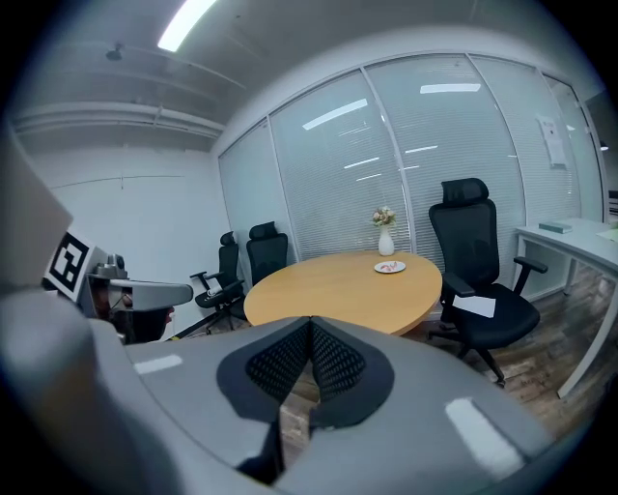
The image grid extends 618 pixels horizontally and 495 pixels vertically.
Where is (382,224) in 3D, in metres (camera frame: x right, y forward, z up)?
(0.435, 0.826, 0.129)

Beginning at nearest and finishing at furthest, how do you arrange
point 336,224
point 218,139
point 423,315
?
1. point 423,315
2. point 336,224
3. point 218,139

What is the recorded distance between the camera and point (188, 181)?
168.3cm

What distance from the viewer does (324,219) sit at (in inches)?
51.38

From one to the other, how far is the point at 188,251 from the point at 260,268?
1.162 meters

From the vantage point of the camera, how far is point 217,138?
5.840 feet

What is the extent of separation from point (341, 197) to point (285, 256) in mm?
781

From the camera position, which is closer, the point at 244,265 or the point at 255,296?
the point at 255,296

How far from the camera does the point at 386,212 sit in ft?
2.664

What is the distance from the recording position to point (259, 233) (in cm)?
154.5

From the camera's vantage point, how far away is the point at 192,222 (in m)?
1.728

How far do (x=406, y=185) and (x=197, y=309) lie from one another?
2.757 m

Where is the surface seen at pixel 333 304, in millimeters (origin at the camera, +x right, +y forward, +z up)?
(81, 501, -209)

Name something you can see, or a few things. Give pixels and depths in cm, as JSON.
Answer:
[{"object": "plate", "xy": [390, 267], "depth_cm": 67.0}]

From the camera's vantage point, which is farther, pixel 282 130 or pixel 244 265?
pixel 244 265

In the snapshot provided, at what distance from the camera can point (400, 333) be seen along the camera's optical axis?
1.007 feet

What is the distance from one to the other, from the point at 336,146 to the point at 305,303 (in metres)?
1.221

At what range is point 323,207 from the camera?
1.280 meters
